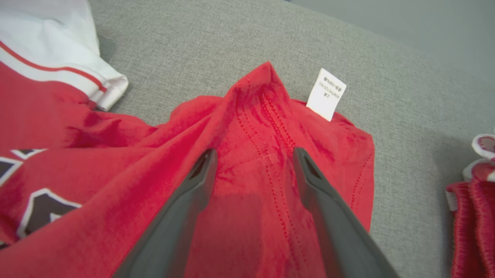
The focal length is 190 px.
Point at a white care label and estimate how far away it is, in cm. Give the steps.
Pixel: (329, 88)
Edges: (317, 113), (334, 76)
Apparent size = sqrt((334 - 317)**2 + (113 - 76)**2) = 41 px
True size ~ 2.9 cm
Distance from the camera = focal length * true size / apparent size = 190 * 2.9 / 41 = 13.4 cm
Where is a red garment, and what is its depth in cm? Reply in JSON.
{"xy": [109, 170], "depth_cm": 10.2}
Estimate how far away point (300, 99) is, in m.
0.168
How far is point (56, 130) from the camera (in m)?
0.105
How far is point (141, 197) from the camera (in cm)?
9.6
